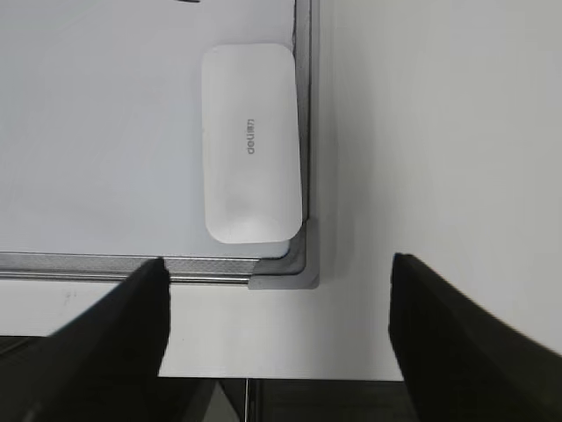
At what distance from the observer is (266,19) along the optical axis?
12.50 inches

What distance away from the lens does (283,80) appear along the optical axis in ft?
0.97

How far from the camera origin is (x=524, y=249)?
30.2cm

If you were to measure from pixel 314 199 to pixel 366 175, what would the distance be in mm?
43

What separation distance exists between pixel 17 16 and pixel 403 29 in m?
0.29

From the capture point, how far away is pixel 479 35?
0.33m

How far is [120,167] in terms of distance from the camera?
30.1cm

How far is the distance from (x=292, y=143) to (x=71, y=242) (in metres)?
0.16

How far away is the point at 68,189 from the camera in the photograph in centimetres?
29.9

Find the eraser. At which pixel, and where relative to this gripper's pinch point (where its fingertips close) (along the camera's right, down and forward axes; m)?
(250,146), offset (-0.021, -0.059, 0.175)

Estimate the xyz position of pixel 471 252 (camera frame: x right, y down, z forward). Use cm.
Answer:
(13.1, 4.0, 30.2)

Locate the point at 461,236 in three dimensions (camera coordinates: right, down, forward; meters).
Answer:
(0.125, 0.029, 0.304)

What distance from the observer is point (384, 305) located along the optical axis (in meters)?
0.30

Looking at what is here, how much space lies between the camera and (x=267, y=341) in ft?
0.96

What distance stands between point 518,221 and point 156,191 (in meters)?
0.25
